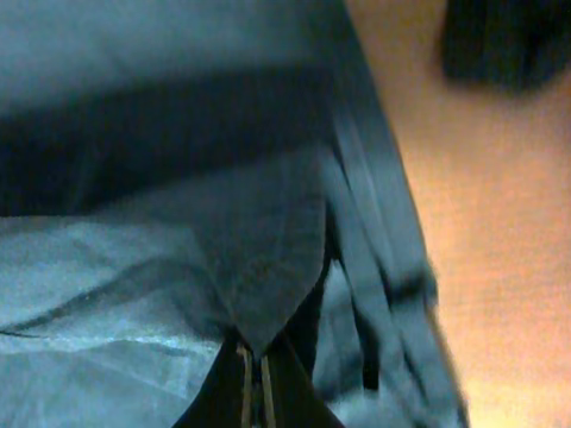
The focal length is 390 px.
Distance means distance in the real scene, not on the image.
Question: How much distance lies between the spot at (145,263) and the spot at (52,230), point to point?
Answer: 5.2 centimetres or so.

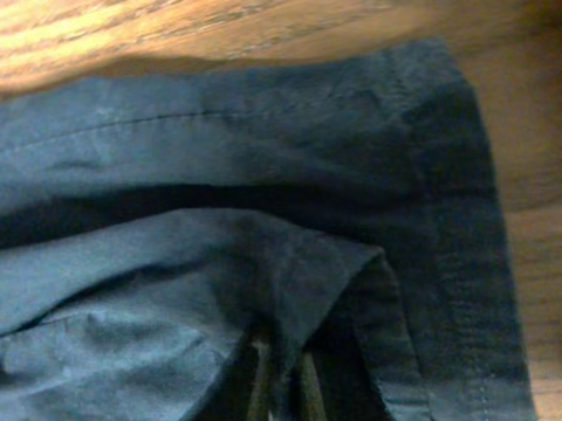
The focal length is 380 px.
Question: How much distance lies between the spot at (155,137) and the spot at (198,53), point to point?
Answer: 2.5 centimetres or so.

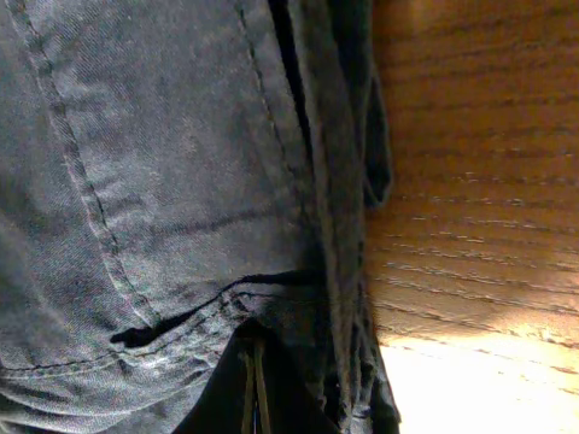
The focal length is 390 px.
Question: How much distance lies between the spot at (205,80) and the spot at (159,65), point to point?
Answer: 1.2 centimetres or so.

